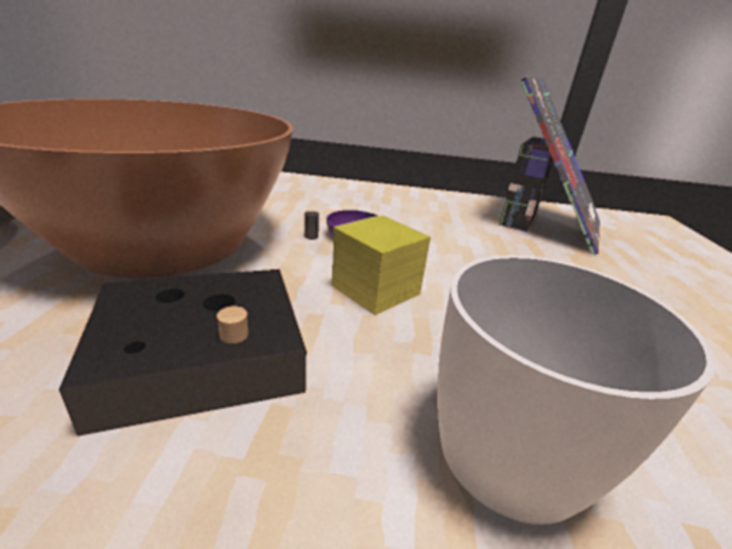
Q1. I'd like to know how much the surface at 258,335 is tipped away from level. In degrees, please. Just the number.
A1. 0

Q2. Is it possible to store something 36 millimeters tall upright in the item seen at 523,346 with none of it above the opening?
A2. Yes

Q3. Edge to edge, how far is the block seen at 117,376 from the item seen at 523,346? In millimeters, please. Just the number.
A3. 64

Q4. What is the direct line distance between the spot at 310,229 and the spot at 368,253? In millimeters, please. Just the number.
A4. 124

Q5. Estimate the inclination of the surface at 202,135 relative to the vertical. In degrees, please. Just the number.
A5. 21

